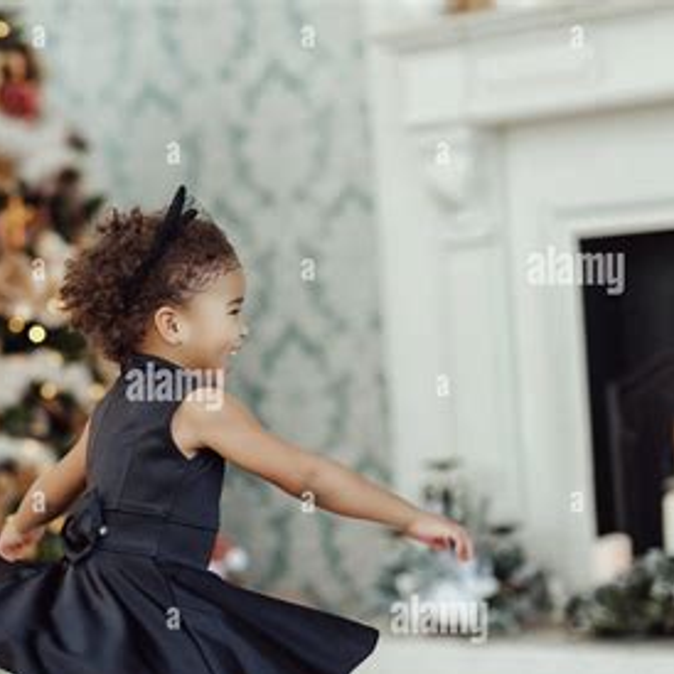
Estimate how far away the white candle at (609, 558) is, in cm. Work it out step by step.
Endpoints: (610, 533), (610, 582)
True size ~ 11.6 cm
Size in pixels = 582 - 533 = 49 px
Focal length ~ 2030 px
Distance from the camera = focal length * true size / size in pixels = 2030 * 11.6 / 49 = 480.6 cm
